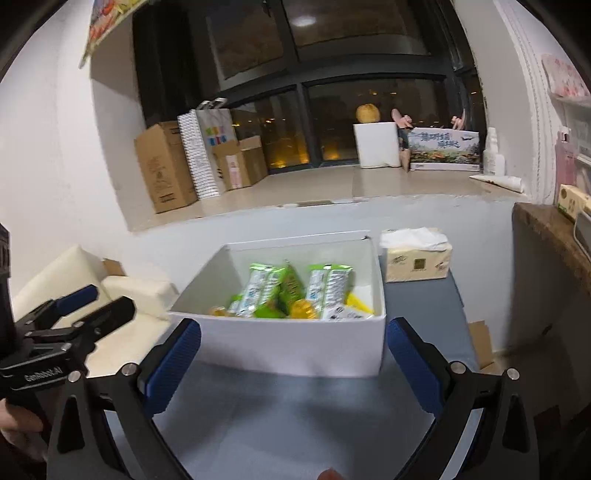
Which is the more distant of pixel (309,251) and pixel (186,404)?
Pixel (309,251)
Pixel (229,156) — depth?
851 mm
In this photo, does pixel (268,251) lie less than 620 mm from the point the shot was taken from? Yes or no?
Yes
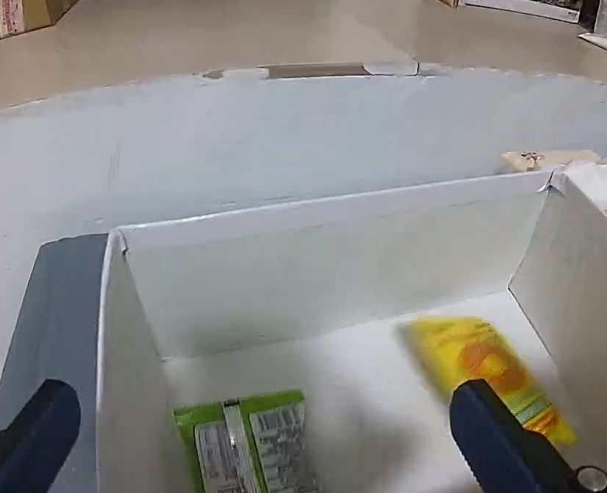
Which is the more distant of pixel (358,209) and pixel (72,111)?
Pixel (72,111)
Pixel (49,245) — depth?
381 mm
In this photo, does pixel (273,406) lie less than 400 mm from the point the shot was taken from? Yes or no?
Yes
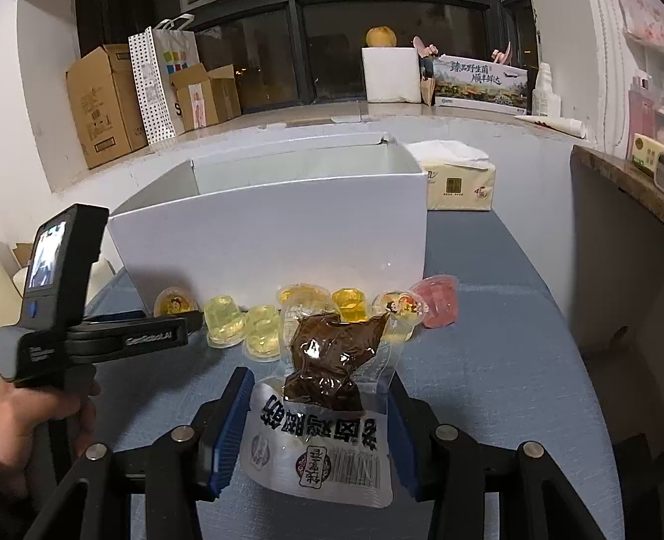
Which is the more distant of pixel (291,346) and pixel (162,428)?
Pixel (162,428)
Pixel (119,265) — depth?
740 mm
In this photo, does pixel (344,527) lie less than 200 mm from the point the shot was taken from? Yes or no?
Yes
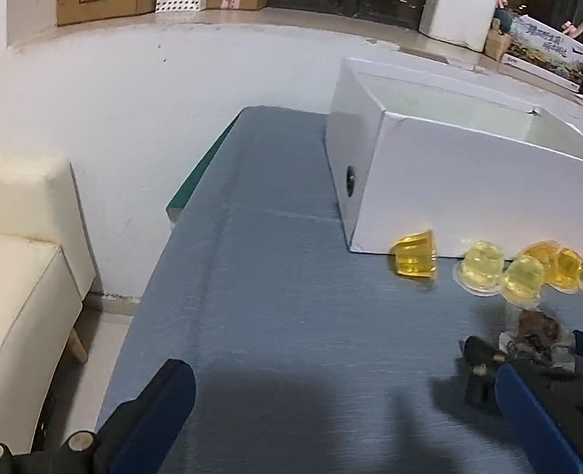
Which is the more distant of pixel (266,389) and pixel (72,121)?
Pixel (72,121)
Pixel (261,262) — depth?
274 mm
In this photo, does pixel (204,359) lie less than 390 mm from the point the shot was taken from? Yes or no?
Yes
